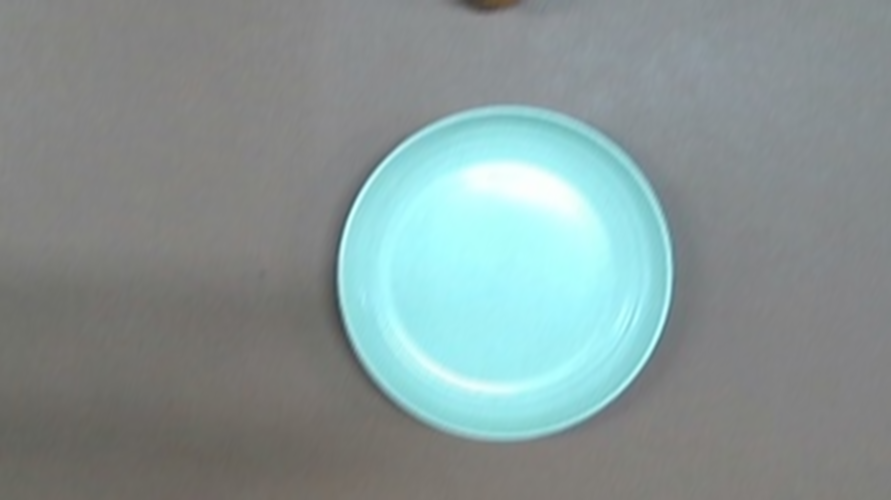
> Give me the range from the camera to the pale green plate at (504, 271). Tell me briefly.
Roughly 59.4 centimetres from the viewpoint.
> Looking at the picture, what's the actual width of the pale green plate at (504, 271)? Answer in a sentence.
It's about 19.9 centimetres across.
